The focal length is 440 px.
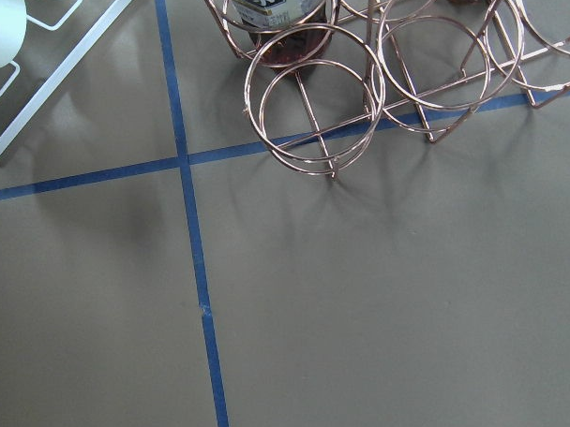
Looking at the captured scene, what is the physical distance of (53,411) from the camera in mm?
398

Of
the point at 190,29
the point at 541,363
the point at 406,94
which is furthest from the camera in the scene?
the point at 190,29

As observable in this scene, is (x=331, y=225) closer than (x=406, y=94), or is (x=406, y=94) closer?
(x=406, y=94)

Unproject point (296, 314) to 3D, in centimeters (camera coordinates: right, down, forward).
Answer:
(1.0, 8.8, 37.9)

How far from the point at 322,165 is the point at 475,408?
9.50 inches

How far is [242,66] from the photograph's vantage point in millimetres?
395

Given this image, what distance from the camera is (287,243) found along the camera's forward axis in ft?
1.257

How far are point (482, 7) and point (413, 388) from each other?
0.332 meters

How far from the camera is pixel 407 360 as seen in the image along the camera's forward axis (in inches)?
14.46

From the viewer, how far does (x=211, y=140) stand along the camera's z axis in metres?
0.395

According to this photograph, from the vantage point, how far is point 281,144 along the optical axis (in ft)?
1.263

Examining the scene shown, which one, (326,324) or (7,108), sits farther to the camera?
(7,108)

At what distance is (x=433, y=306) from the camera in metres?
0.367

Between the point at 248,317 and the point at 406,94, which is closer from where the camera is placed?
the point at 406,94

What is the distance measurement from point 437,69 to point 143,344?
13.95 inches

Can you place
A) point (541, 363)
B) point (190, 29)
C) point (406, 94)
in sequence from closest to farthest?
point (406, 94)
point (541, 363)
point (190, 29)

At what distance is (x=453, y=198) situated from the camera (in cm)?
37.0

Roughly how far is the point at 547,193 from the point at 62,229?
0.430 metres

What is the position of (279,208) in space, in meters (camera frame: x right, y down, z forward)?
(-0.005, -0.005, 0.385)

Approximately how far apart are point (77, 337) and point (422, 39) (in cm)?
40.8

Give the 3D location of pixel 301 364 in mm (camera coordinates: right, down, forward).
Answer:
(14, 131, 377)

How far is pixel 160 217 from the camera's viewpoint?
397 mm

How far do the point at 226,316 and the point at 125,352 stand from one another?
99mm
